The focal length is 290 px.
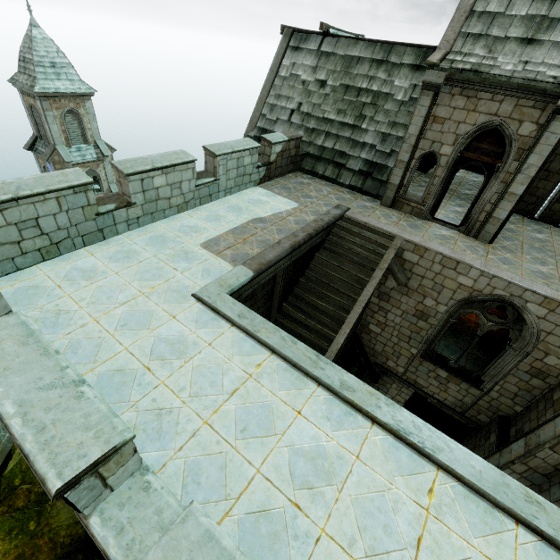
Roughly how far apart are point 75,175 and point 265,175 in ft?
24.1

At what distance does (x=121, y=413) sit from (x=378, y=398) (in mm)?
4248

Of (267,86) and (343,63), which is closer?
(343,63)

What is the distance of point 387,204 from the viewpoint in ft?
39.7

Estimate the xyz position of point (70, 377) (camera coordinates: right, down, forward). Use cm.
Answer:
(-224, 103, 305)

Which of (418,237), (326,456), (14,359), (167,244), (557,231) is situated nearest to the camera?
(14,359)

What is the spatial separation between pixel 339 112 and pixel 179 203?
929cm

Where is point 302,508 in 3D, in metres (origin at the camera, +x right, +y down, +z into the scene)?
(0.30, 3.02, 3.79)

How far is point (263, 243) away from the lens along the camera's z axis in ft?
28.7

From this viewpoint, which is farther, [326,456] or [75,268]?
[75,268]

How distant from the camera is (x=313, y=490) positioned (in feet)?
13.0

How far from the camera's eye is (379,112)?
12.8 metres

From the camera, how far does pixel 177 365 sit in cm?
517

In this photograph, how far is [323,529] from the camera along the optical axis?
366 cm

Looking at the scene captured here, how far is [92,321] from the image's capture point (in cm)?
570

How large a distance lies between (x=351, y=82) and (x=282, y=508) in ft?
52.4

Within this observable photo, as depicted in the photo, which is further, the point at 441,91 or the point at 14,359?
the point at 441,91

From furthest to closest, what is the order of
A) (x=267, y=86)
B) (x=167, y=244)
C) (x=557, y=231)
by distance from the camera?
(x=267, y=86) > (x=557, y=231) > (x=167, y=244)

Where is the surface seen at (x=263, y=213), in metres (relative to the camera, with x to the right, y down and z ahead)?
(-0.61, -2.43, 10.32)

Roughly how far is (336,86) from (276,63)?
151 inches

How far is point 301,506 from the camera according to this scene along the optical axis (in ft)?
12.5

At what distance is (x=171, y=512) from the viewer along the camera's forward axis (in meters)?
2.95

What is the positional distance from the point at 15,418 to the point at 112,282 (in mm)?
4437
